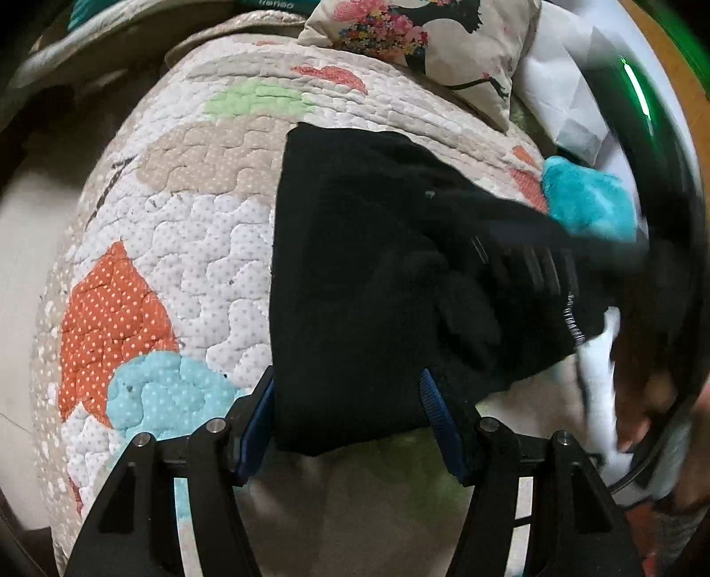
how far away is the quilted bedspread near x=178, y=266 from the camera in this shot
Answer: ~11.8 centimeters
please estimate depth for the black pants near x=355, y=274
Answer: ~13.8 centimeters
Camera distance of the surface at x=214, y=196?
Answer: ~13.8 centimeters
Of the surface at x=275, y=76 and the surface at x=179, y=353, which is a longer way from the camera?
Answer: the surface at x=275, y=76
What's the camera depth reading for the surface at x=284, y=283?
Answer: ~13.0 centimeters
